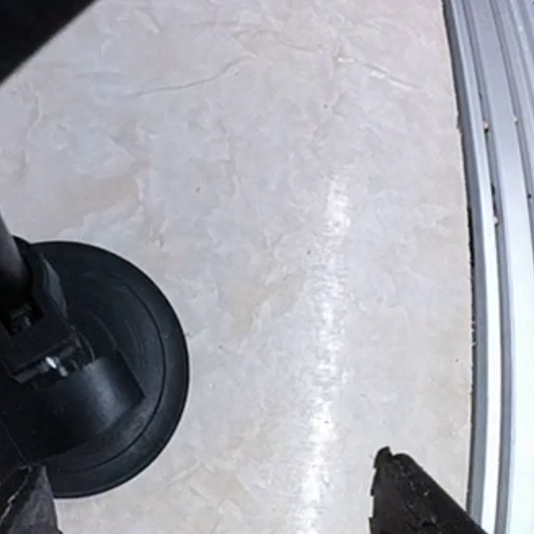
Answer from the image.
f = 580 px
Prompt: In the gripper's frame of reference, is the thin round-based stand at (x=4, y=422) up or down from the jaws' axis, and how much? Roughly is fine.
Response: You'd move 0.08 metres down.

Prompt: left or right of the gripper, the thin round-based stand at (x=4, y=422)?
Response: Pretty sure it's left.

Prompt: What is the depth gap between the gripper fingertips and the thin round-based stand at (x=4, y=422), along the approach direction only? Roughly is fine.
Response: 0.08 metres in the pointing direction.

